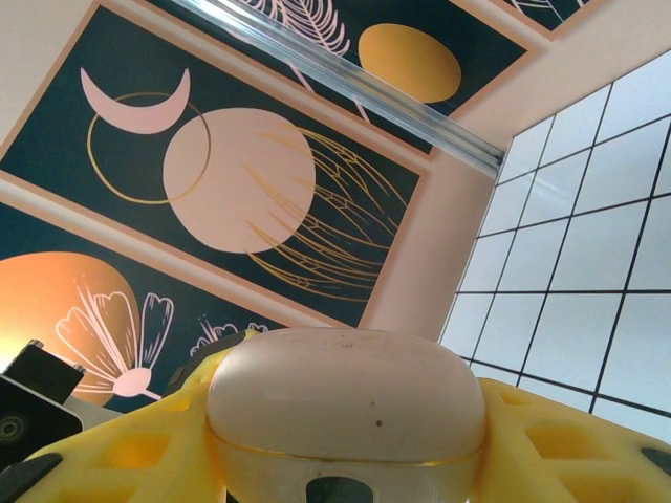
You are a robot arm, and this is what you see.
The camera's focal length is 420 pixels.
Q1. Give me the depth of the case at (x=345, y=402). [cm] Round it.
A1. 7

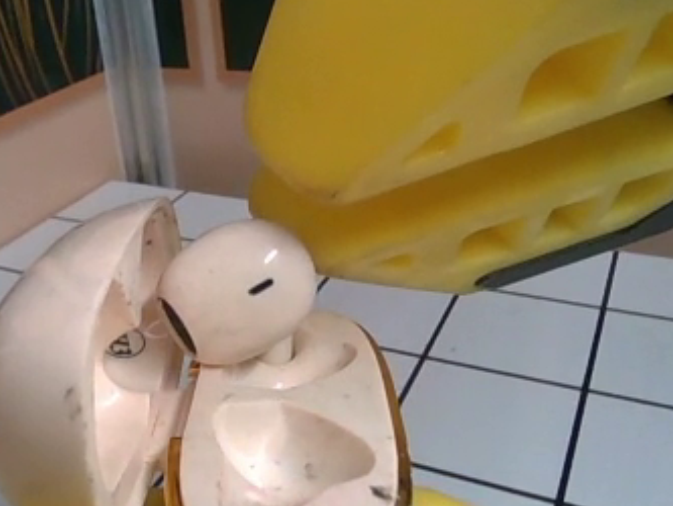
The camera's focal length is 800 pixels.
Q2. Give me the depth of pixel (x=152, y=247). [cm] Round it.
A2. 9

